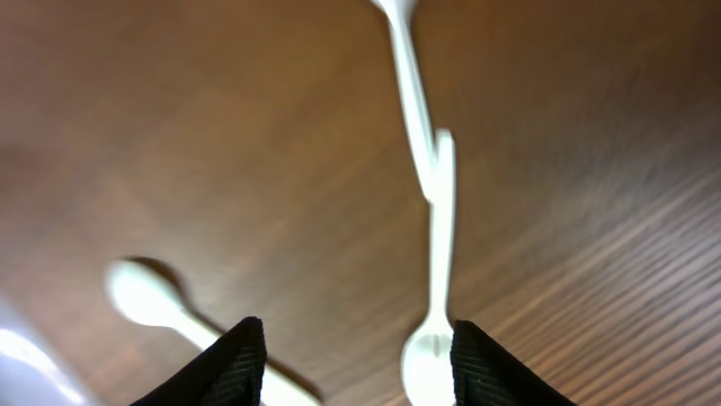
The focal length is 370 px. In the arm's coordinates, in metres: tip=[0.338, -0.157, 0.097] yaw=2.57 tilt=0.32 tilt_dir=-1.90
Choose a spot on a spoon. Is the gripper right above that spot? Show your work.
Spoon: at (147, 299)
Spot straight below the gripper: (373, 241)
Error right in the image ≈ -0.137 m
Error up in the image ≈ -0.040 m
Image right, in the arm's axes = (cos(yaw), sin(yaw)) = (cos(2.57), sin(2.57)) = (-0.841, 0.541)
Image up, in the arm's axes = (-sin(yaw), cos(yaw)) = (-0.541, -0.841)
Move = error right × image right + error up × image up = -0.137 × (-0.841, 0.541) + (-0.040) × (-0.541, -0.841) = (0.137, -0.040) m
Goal = tip + move = (0.338, -0.157) + (0.137, -0.040) = (0.475, -0.197) m
Length of the move = √(0.137² + (-0.040)²) = 0.143 m
Lined up (within 0.02 m)? 0.143 ≥ 0.02, so no
